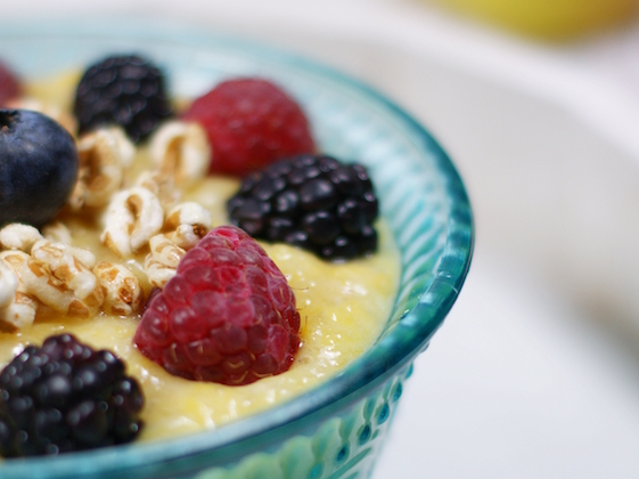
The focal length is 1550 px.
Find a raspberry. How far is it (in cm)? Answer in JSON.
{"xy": [222, 314], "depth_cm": 17.9}
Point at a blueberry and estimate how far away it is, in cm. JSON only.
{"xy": [8, 168], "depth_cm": 19.3}
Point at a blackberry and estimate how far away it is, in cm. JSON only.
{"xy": [63, 400], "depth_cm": 17.0}
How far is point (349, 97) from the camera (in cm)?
23.9
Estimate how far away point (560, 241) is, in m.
0.29
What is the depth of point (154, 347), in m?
0.18
